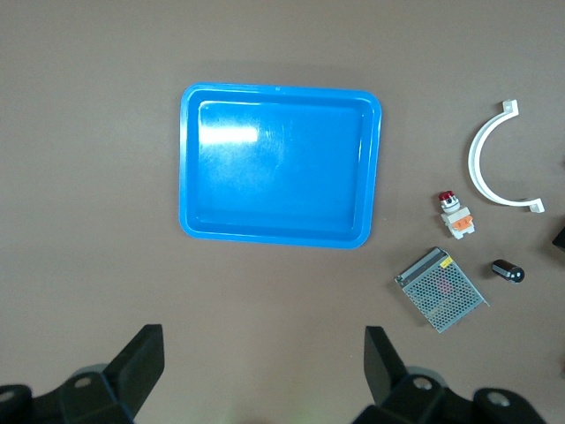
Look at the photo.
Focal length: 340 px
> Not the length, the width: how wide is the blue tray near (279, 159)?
around 332 mm
